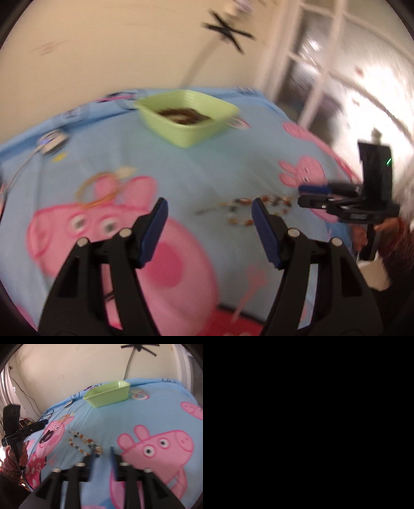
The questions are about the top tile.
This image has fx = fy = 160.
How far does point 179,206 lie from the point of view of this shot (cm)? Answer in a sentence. The camera is separated from point 179,206 by 18.6 cm.
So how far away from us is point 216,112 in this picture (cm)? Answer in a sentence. The z-distance from the camera to point 216,112 is 35.9 cm.
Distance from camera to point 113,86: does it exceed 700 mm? nope
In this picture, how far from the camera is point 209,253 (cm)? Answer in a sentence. In this image, the depth of point 209,253 is roughly 14.8 cm.
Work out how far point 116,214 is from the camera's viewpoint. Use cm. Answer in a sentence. From the viewpoint of this photo, point 116,214 is 15.8 cm away.
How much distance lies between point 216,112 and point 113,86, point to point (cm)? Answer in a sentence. The vector from point 216,112 to point 113,86 has a length of 26.6 cm.
